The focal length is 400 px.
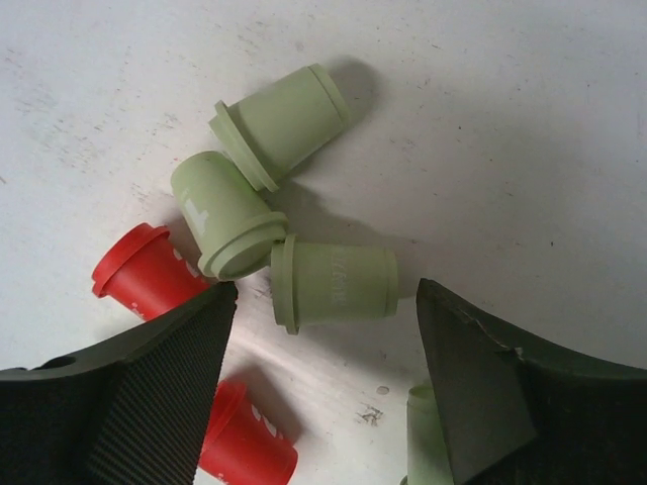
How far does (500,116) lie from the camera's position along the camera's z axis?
14.2 cm

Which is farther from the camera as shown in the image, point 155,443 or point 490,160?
point 490,160

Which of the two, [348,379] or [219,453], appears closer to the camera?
[219,453]

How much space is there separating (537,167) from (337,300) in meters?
0.086

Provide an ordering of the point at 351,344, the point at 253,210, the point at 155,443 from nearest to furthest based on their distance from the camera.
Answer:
the point at 155,443 → the point at 253,210 → the point at 351,344

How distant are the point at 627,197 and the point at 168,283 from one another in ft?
0.547

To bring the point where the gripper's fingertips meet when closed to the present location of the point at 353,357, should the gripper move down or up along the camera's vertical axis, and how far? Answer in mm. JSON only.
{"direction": "down", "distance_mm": 28}

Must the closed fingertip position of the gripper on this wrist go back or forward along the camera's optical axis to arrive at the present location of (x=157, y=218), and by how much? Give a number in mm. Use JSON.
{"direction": "forward", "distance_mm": 23}

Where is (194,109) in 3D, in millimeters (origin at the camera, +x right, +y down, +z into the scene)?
(-55, -56, 164)

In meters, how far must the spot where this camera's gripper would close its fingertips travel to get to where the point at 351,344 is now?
0.030

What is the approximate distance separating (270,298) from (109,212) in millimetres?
83

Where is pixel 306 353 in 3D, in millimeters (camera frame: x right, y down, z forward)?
(-8, 45, 165)

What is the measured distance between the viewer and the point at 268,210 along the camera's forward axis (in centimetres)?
14.4

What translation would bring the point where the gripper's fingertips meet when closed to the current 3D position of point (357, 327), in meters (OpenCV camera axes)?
(0.018, 0.015, 0.011)

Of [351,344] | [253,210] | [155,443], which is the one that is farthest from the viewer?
[351,344]

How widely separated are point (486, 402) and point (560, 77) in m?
0.116

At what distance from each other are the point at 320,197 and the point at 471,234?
5.9 cm

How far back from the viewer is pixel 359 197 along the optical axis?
15.5 centimetres

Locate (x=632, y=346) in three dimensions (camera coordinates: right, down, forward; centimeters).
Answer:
(11.0, 3.6, 14.1)

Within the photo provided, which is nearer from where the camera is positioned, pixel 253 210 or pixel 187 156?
pixel 253 210

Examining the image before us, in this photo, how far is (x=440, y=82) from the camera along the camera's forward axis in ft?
0.475

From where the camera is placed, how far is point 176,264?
0.152 meters

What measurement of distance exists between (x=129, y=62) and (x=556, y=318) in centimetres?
20.0

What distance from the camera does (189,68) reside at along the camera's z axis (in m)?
0.163

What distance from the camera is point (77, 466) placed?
0.064 metres

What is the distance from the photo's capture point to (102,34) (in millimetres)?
169

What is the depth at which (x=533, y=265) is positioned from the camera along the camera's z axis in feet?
0.476
